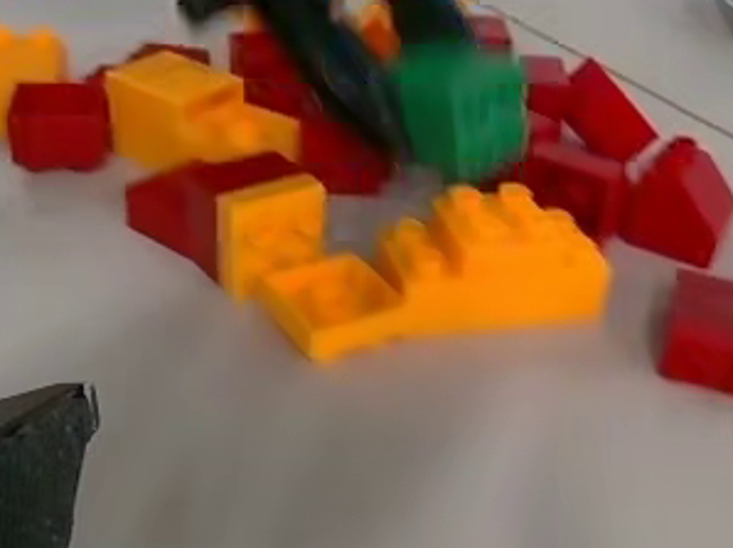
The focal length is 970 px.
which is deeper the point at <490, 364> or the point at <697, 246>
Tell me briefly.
The point at <697, 246> is more distant.
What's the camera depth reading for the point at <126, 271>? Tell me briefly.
About 295 millimeters.
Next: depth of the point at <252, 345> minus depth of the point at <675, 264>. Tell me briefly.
My estimate is -56 millimeters.
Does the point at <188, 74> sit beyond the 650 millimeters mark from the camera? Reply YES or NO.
NO
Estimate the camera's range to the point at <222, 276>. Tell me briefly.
Roughly 288 millimeters.
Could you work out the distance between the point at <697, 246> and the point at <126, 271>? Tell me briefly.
Estimated: 184 millimeters.
